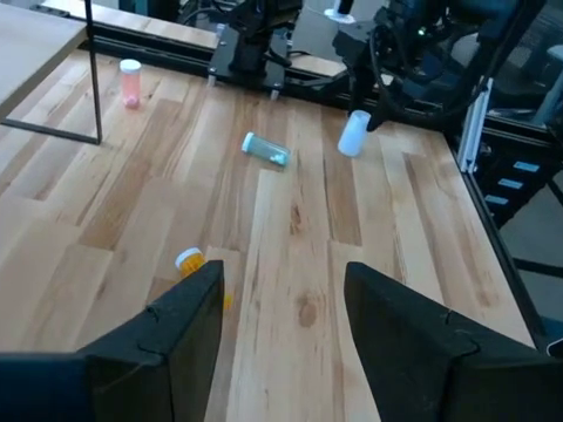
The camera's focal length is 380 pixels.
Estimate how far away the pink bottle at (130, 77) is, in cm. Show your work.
Actual size ~ 6.2 cm
Opposite edges: (130, 60), (130, 107)
Size in the image = 107 - 60 = 47 px
Distance from the camera = focal length * actual size / size in the image = 380 * 6.2 / 47 = 50.1 cm
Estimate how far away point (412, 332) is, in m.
0.071
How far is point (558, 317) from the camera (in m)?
1.561
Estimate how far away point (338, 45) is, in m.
0.522
